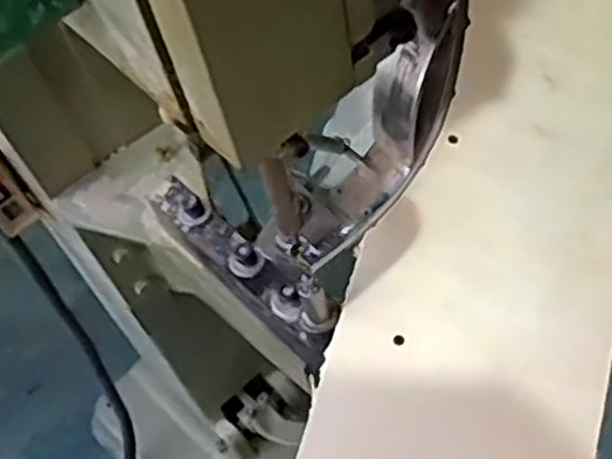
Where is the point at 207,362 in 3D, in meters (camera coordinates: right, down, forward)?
(-0.165, 0.233, 1.366)

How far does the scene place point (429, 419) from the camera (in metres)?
0.577

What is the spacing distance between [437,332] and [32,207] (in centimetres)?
55.8

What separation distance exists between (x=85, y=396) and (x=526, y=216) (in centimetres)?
123.2

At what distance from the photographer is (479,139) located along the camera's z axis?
2.281 ft

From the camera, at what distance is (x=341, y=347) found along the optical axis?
60.7cm

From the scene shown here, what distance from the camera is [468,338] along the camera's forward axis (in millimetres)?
612

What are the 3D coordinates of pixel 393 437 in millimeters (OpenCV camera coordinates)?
(66, 156, 568)

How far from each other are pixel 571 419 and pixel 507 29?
381mm

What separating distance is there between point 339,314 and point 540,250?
18.1 centimetres

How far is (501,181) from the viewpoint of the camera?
676 millimetres

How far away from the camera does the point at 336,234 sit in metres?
0.552

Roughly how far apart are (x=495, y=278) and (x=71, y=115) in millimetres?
460

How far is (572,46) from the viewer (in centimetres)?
73.2

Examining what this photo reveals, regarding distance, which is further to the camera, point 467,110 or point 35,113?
point 35,113

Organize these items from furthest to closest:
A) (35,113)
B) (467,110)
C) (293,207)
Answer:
(35,113) → (467,110) → (293,207)

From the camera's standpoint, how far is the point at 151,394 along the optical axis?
4.994ft

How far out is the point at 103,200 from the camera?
34.33 inches

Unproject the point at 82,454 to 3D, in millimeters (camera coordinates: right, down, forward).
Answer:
(-436, 451, 1575)

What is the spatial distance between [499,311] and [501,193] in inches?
4.32

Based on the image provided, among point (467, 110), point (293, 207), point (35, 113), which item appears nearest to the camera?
point (293, 207)

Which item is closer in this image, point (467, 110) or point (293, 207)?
point (293, 207)
